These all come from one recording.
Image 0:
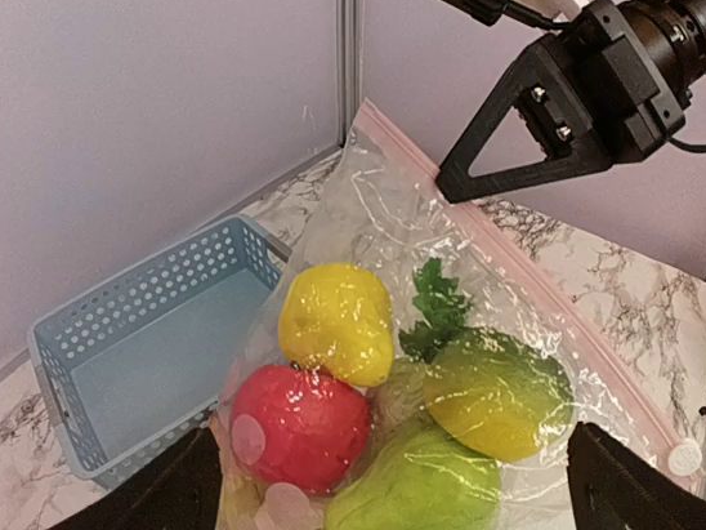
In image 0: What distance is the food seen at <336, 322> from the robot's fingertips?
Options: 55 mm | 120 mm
120 mm
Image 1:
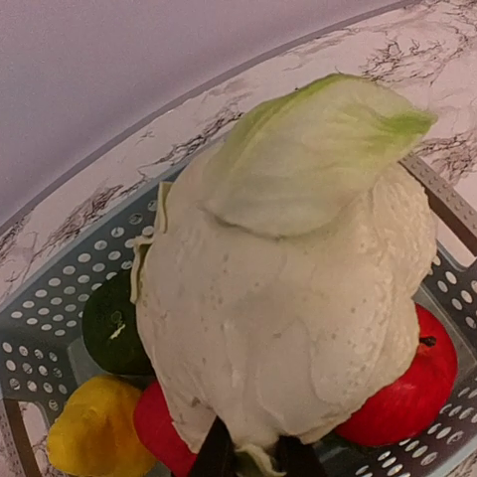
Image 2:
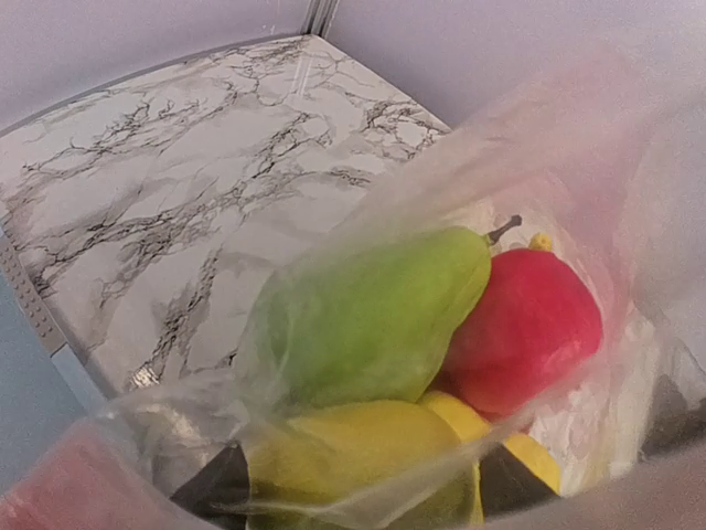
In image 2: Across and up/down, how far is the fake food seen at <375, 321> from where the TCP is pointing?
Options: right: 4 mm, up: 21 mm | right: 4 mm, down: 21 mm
right: 4 mm, up: 21 mm
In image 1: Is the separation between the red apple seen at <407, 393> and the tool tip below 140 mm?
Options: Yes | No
Yes
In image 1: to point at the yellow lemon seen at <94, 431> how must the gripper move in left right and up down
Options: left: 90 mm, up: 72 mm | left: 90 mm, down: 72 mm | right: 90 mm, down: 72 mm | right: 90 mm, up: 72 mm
left: 90 mm, down: 72 mm
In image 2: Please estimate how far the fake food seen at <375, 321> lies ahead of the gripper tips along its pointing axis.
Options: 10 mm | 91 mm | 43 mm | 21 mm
43 mm
